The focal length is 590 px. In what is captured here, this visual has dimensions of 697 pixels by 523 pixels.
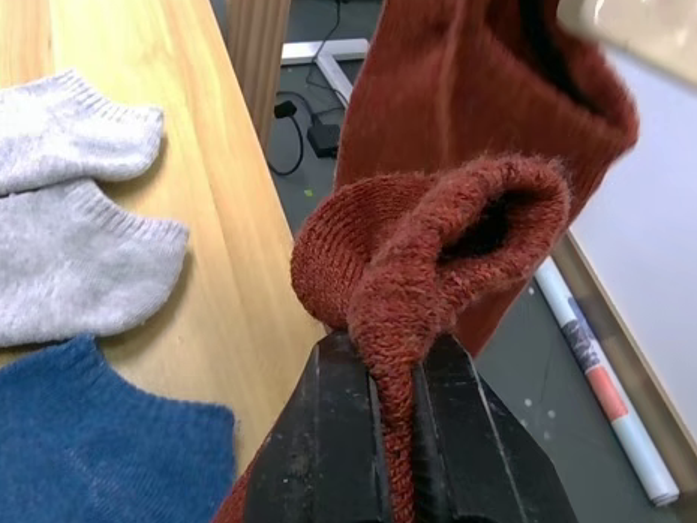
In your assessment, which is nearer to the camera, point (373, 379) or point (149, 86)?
point (373, 379)

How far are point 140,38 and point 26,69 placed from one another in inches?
2.92

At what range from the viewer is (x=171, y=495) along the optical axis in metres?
0.206

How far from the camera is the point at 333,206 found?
10.1 cm

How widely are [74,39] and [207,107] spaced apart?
0.101 metres

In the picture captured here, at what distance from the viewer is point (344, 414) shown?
66 millimetres

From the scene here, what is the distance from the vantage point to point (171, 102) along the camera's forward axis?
0.345 metres

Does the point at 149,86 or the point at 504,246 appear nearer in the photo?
the point at 504,246

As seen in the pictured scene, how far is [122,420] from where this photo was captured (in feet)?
0.717

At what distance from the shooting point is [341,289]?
9.1cm

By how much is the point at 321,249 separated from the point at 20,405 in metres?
0.175

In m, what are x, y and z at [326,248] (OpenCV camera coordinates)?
(-0.004, -0.002, 0.097)

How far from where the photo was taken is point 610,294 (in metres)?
1.118

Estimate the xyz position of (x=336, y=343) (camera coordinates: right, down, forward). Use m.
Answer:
(-0.002, 0.011, 0.078)

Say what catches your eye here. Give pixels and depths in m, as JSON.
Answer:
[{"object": "rust-red sock", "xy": [426, 260], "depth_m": 0.078}]

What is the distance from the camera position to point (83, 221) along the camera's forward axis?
266 millimetres

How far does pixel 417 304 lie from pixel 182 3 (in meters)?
0.404

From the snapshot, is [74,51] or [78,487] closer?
[78,487]
